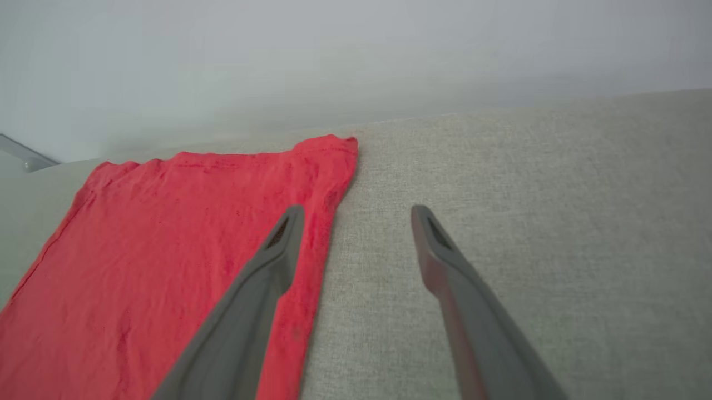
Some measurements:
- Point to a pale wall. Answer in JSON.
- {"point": [334, 56]}
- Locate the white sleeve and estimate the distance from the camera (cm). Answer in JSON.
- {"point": null, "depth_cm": null}
